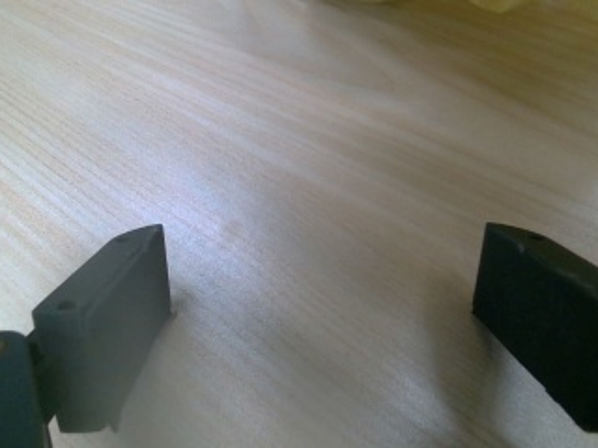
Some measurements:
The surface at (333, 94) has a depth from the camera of fourteen centimetres.
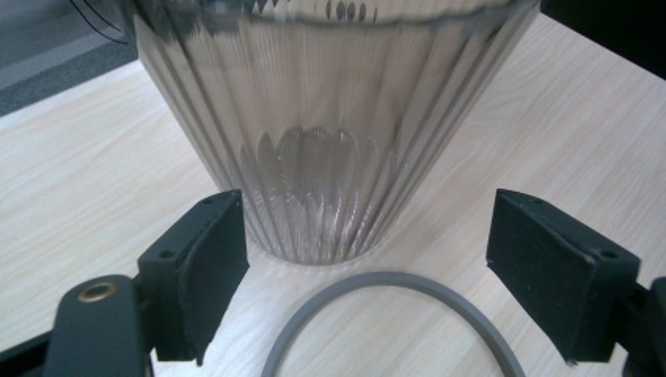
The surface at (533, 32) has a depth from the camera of fifty-two centimetres.
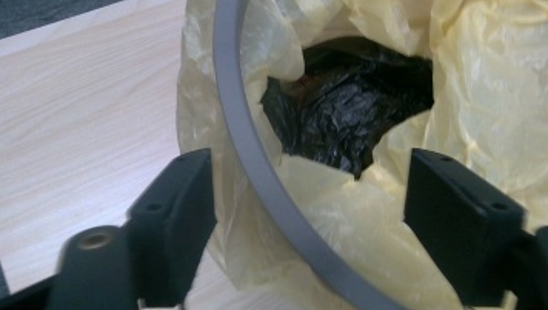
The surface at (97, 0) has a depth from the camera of one hundred ten centimetres.
